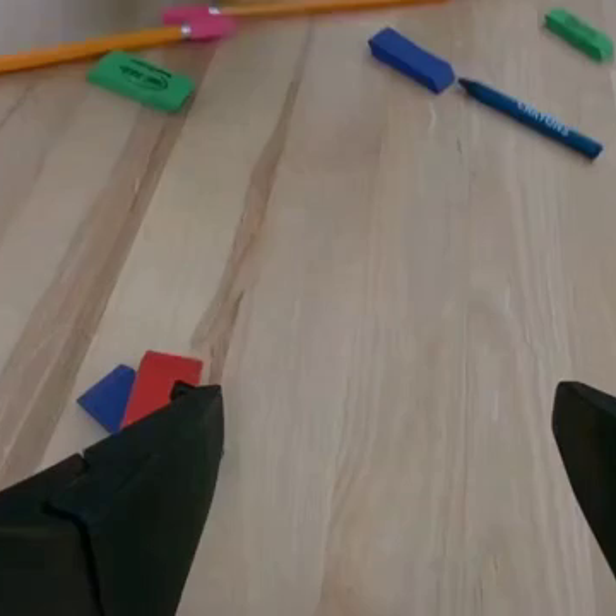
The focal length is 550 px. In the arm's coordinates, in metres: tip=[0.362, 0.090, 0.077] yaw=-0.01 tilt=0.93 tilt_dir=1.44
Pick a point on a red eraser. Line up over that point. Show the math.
Red eraser: at (165, 384)
Going straight down, the gripper lands at: (324, 505)
Offset right in the image ≈ -0.054 m
Offset up in the image ≈ 0.033 m
Image right, in the arm's axes = (cos(yaw), sin(yaw)) = (cos(-0.01), sin(-0.01)) = (1.000, -0.010)
Image up, in the arm's axes = (-sin(yaw), cos(yaw)) = (0.010, 1.000)
Move = offset right × image right + offset up × image up = -0.054 × (1.000, -0.010) + 0.033 × (0.010, 1.000) = (-0.054, 0.034) m
Target = tip + move = (0.362, 0.090) + (-0.054, 0.034) = (0.308, 0.124) m
Length of the move = √((-0.054)² + 0.034²) = 0.064 m
Lined up to begin with (within 0.02 m)? 0.064 ≥ 0.02, so no
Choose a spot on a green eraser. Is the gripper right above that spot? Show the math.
Green eraser: at (141, 77)
Going straight down, the gripper lands at: (324, 505)
Offset right in the image ≈ -0.091 m
Offset up in the image ≈ 0.189 m
Image right, in the arm's axes = (cos(yaw), sin(yaw)) = (cos(-0.01), sin(-0.01)) = (1.000, -0.010)
Image up, in the arm's axes = (-sin(yaw), cos(yaw)) = (0.010, 1.000)
Move = offset right × image right + offset up × image up = -0.091 × (1.000, -0.010) + 0.189 × (0.010, 1.000) = (-0.089, 0.190) m
Target = tip + move = (0.362, 0.090) + (-0.089, 0.190) = (0.273, 0.280) m
Length of the move = √((-0.089)² + 0.190²) = 0.210 m
Lined up (within 0.02 m)? 0.210 ≥ 0.02, so no
